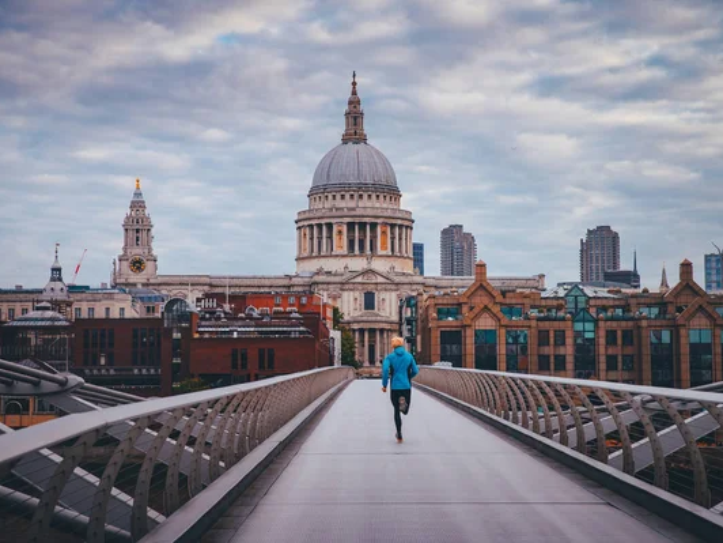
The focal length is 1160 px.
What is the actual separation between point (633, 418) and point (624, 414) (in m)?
0.42

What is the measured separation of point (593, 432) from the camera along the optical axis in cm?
1838

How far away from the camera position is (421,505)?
12121 mm

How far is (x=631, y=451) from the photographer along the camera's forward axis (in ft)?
43.1

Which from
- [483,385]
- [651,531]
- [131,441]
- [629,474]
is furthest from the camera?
[483,385]

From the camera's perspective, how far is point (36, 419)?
218 ft

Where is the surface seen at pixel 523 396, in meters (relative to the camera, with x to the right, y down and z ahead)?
(2.98, 2.30, 21.37)

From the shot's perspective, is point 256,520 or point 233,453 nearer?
point 256,520

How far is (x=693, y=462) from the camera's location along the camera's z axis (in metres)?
10.5

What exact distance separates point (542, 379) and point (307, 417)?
27.0ft

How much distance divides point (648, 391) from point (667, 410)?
880 millimetres

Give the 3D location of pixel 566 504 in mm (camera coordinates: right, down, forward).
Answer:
(2163, 2458, 12298)

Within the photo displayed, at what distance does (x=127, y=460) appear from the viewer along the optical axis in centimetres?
871

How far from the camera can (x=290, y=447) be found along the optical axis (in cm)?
1904

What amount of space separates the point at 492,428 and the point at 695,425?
1321 centimetres

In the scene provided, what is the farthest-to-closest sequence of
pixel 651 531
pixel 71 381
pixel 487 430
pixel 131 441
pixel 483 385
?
pixel 483 385 → pixel 487 430 → pixel 71 381 → pixel 651 531 → pixel 131 441

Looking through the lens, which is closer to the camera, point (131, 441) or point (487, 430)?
point (131, 441)

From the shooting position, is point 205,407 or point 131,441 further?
point 205,407

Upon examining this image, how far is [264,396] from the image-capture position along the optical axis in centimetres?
1768

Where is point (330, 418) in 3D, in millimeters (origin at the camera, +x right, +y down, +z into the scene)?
(-720, 3460, 27443)

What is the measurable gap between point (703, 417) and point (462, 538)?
7.86ft

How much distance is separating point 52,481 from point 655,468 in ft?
22.9

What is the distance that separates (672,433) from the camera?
1195cm
